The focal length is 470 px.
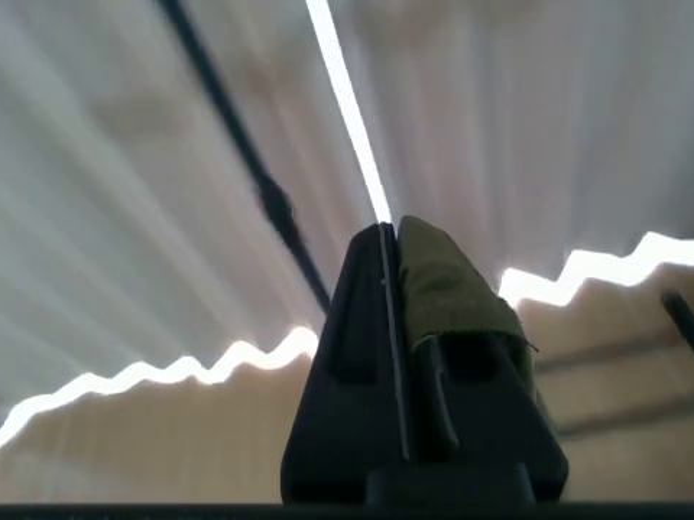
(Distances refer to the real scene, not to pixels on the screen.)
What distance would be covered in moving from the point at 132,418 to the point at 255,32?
117.6 centimetres

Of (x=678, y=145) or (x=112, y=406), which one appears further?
(x=112, y=406)

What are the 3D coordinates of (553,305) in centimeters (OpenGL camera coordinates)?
(54.7, -12.0, -123.5)

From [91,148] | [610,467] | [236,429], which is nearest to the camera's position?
[91,148]

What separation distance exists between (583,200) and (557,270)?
23.9cm

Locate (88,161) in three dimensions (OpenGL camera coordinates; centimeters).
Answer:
(-44.9, 17.3, -82.6)

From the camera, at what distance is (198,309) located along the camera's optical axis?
1.203 metres

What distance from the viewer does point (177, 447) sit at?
1.302 meters

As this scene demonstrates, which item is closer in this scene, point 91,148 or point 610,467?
point 91,148

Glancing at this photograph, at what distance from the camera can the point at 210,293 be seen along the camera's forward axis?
1144mm

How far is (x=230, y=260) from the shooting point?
1047 millimetres

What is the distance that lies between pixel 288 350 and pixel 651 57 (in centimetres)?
108.1

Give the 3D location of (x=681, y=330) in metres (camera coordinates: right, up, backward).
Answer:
(0.801, -0.168, -1.099)

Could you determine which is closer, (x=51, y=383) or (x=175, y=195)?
(x=175, y=195)

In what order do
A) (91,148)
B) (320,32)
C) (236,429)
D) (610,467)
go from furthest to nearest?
1. (236,429)
2. (610,467)
3. (91,148)
4. (320,32)

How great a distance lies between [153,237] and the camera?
98.8cm

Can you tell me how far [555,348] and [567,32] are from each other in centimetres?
75.0

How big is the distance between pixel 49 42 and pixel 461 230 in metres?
0.806

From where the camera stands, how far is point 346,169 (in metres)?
0.872

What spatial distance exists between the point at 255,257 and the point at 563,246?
725 mm

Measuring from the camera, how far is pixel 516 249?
112.3 cm

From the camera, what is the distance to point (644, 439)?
992 millimetres

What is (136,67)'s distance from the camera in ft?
2.322
